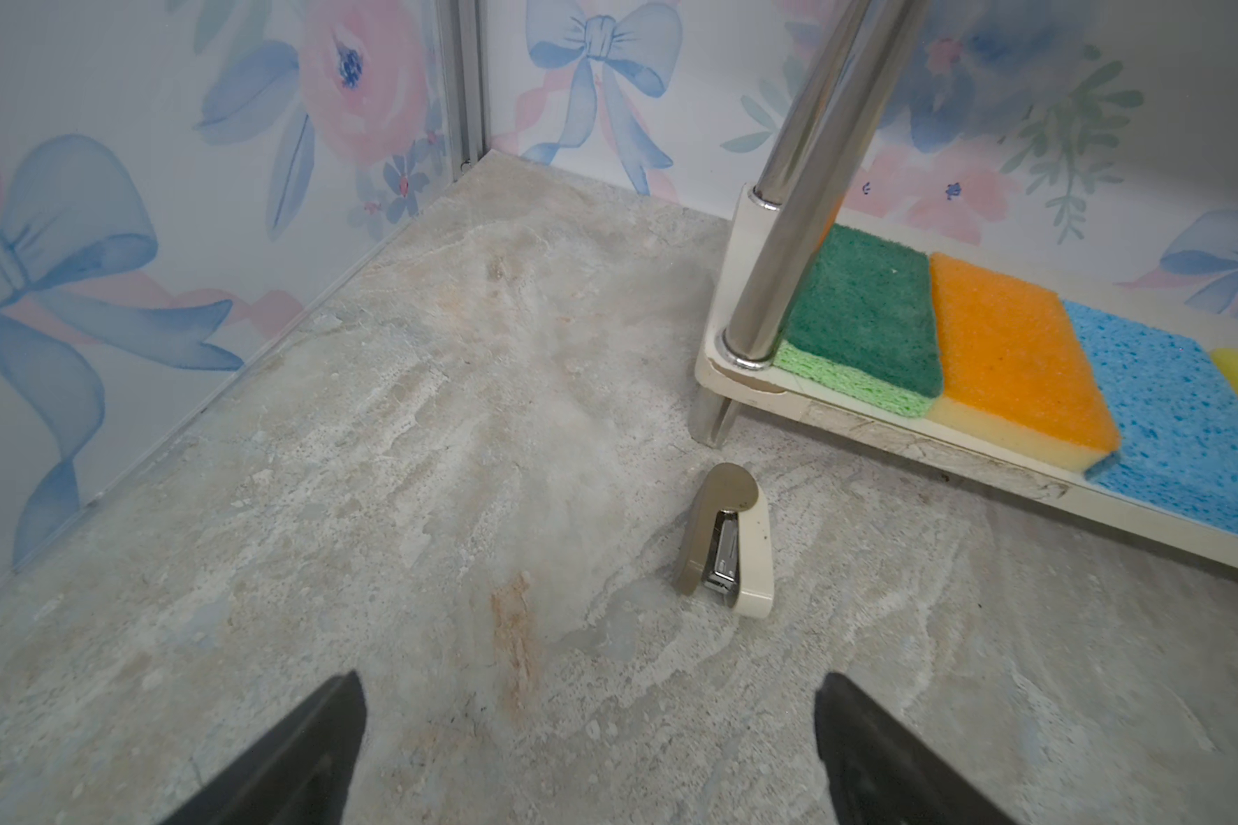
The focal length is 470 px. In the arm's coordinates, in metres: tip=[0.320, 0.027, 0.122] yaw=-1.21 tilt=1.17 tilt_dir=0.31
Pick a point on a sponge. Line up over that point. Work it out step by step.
Sponge: pixel (1024, 399)
Spot straight below the gripper: (550, 776)
Error right in the picture ≈ 0.202 m
Error up in the picture ≈ 0.120 m
Picture right, in the arm's axes = (cos(yaw), sin(yaw)) = (cos(-1.21), sin(-1.21)) = (0.353, -0.936)
Picture up, in the arm's axes = (-sin(yaw), cos(yaw)) = (0.936, 0.353)
Move = error right × picture right + error up × picture up = 0.202 × (0.353, -0.936) + 0.120 × (0.936, 0.353) = (0.184, -0.147) m
New position = tip + move = (0.320, 0.027) + (0.184, -0.147) = (0.504, -0.120) m
Distance to move = √(0.184² + (-0.147)²) = 0.236 m
Lined up before moving (within 0.02 m)? 0.236 ≥ 0.02, so no
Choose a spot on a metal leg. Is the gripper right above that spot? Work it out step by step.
Metal leg: pixel (717, 409)
Spot straight below the gripper: (550, 776)
Error right in the picture ≈ 0.085 m
Error up in the picture ≈ 0.155 m
Picture right, in the arm's axes = (cos(yaw), sin(yaw)) = (cos(-1.21), sin(-1.21)) = (0.353, -0.936)
Picture up, in the arm's axes = (-sin(yaw), cos(yaw)) = (0.936, 0.353)
Move = error right × picture right + error up × picture up = 0.085 × (0.353, -0.936) + 0.155 × (0.936, 0.353) = (0.175, -0.025) m
New position = tip + move = (0.320, 0.027) + (0.175, -0.025) = (0.495, 0.002) m
Distance to move = √(0.175² + (-0.025)²) = 0.177 m
Lined up (within 0.02 m)? 0.177 ≥ 0.02, so no
